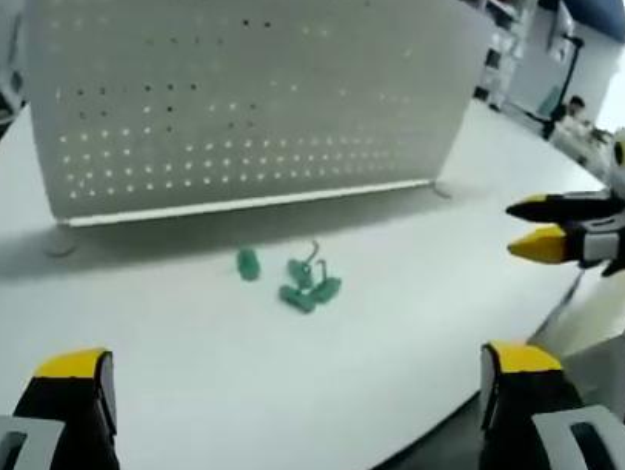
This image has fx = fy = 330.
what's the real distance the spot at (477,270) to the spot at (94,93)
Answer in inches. Roughly 22.8 in in a straight line.
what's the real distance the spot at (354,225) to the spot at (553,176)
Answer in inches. Roughly 42.2 in in a straight line.
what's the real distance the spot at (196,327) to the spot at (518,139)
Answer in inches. Roughly 63.1 in in a straight line.
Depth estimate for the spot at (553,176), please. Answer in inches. It's 40.9 in away.
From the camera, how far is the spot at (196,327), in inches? Approximately 12.2 in.
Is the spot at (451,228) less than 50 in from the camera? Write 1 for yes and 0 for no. 1
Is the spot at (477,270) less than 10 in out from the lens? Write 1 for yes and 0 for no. 0
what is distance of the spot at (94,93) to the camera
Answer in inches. Roughly 10.4 in.
